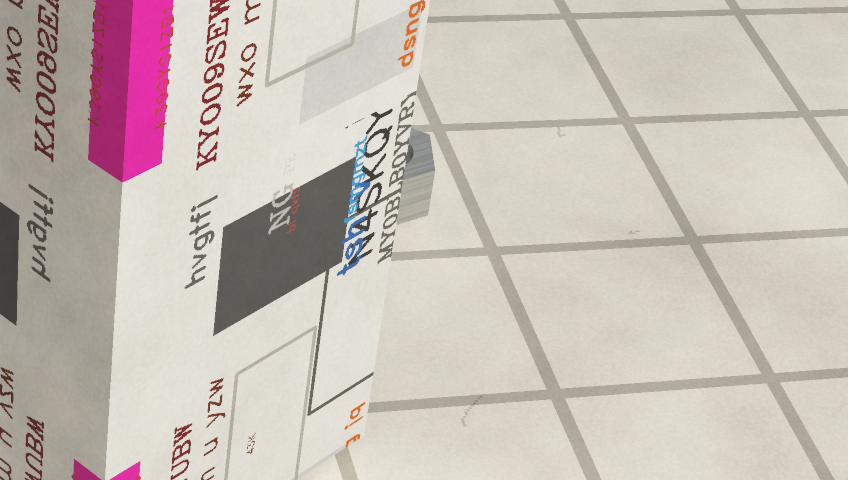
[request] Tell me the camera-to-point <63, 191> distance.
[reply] 36.9 cm
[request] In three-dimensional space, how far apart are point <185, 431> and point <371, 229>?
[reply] 5.3 cm
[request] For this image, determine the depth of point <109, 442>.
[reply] 39.1 cm
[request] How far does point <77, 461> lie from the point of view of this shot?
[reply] 40.0 cm
